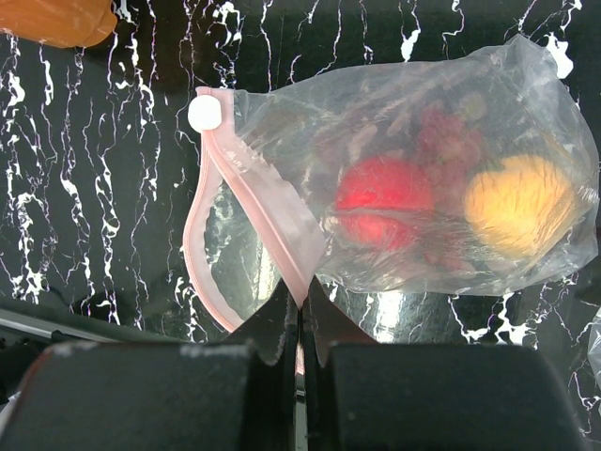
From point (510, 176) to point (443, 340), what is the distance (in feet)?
0.58

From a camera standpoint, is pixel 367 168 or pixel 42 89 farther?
pixel 42 89

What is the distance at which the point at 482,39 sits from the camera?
1.071 feet

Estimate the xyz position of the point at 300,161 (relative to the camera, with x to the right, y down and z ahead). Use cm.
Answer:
(-0.3, -7.1, 38.4)

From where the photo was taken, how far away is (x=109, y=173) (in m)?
0.45

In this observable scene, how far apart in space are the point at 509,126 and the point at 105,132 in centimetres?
44.2

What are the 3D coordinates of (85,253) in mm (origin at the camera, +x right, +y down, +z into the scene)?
(-289, 31, 482)

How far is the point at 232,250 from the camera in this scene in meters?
0.43

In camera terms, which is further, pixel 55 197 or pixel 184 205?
pixel 55 197

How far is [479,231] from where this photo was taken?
34.4 cm

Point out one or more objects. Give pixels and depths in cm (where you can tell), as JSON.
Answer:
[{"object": "zipper", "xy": [268, 225]}, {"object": "zip-top bag", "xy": [413, 113], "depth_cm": 34.9}]

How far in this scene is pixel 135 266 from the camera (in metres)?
0.47

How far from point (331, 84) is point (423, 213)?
6.19 inches

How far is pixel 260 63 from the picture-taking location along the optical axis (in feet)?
1.25

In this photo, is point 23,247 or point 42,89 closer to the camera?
point 42,89

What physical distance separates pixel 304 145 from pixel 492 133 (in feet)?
0.58

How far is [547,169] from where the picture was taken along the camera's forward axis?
0.33 metres

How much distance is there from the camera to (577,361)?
0.35 metres
